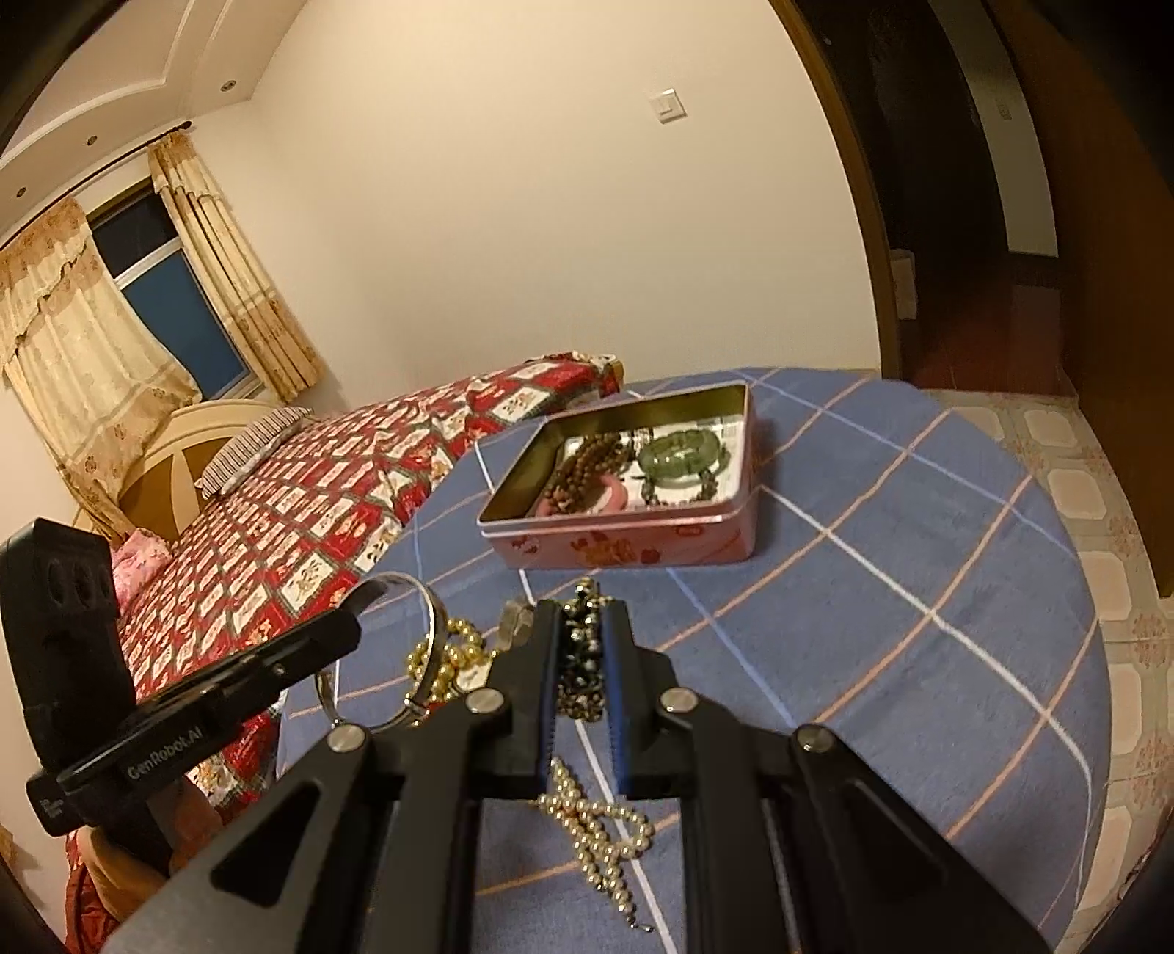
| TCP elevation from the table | 12 cm |
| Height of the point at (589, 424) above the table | 3 cm |
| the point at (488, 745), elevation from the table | 15 cm |
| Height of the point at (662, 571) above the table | 0 cm |
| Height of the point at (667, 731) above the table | 13 cm |
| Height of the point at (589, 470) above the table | 2 cm |
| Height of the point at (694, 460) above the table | 2 cm |
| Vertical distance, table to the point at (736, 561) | 0 cm |
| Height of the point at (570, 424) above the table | 4 cm |
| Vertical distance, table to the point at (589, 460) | 3 cm |
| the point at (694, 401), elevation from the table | 3 cm |
